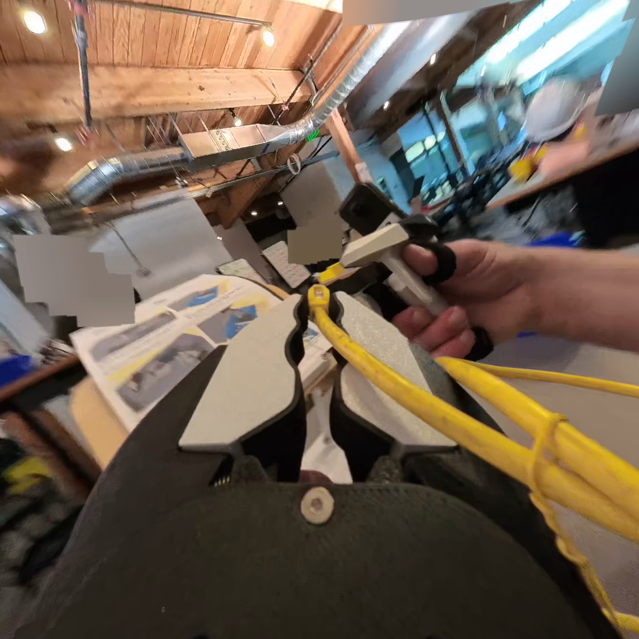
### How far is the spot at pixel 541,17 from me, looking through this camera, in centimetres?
Depth: 445.9 cm.

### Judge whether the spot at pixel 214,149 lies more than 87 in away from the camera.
Yes

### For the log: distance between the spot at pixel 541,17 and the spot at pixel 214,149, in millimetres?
Approximately 5914 mm.

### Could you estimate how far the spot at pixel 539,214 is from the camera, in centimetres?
Somewhere near 298.7 cm.

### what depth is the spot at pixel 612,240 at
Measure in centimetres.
It's 141.4 cm away.

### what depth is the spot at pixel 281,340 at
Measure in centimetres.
That's 9.5 cm.

